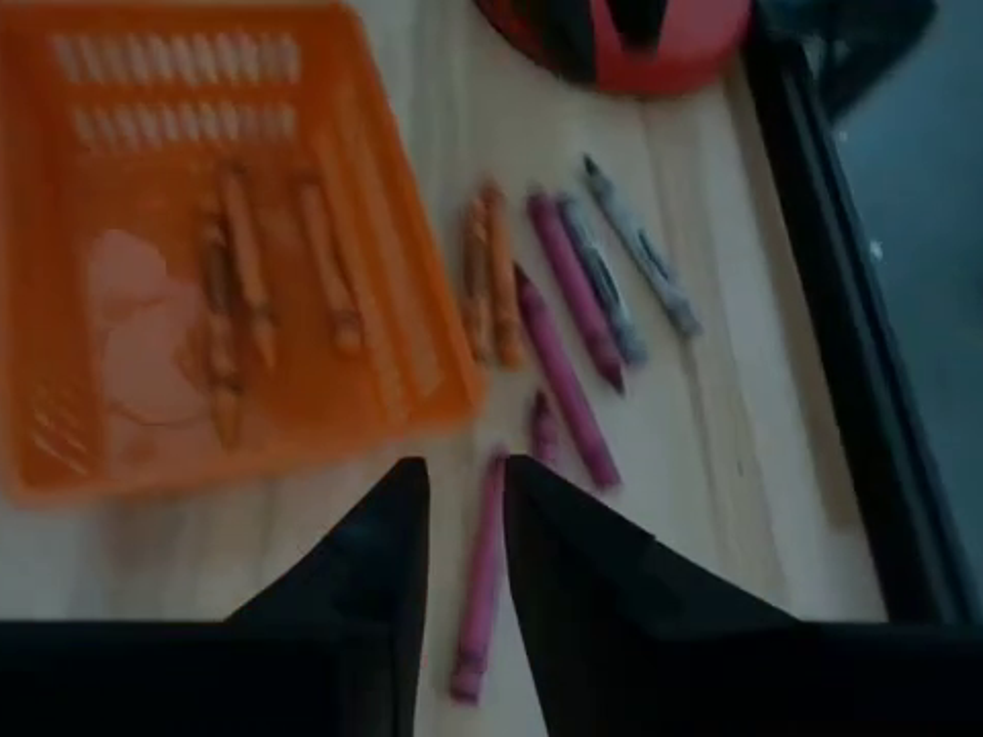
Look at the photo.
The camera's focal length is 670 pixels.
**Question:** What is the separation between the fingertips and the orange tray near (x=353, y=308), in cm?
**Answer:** 12.8cm

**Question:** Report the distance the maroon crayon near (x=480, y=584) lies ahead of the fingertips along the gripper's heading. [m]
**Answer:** 0.072m

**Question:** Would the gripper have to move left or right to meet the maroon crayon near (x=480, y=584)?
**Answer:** right

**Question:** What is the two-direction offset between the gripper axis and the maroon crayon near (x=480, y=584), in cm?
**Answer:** 1.3cm to the right, 7.7cm down

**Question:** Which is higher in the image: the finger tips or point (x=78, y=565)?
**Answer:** the finger tips

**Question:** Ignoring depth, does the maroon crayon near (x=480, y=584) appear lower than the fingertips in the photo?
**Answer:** yes

